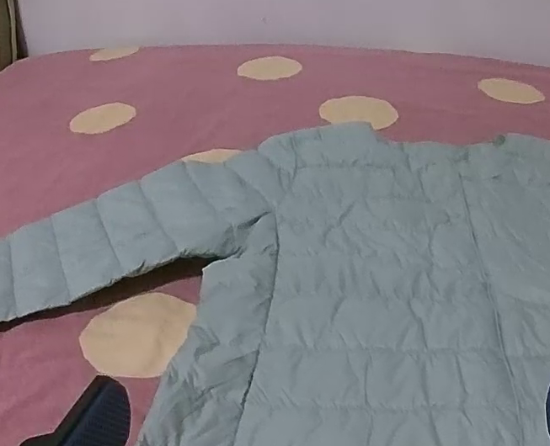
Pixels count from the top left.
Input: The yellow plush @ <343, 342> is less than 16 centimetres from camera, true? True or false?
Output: not in the image
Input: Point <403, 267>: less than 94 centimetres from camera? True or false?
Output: true
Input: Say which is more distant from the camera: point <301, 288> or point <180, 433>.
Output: point <301, 288>
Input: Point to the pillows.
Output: pillows not visible
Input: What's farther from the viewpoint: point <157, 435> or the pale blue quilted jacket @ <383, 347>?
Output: pale blue quilted jacket @ <383, 347>
